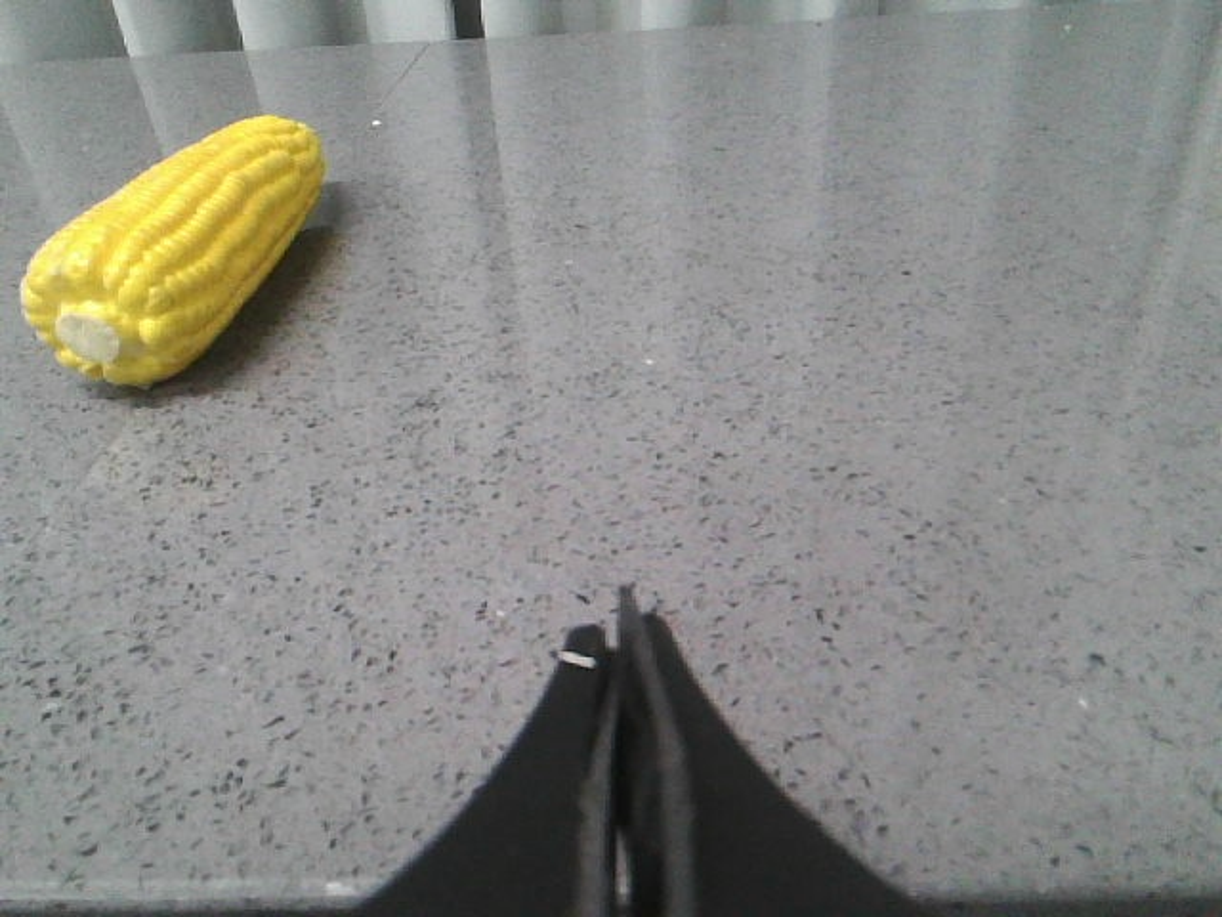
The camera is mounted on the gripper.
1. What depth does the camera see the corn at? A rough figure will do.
About 26 centimeters.
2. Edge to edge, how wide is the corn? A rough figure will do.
About 6 centimeters.
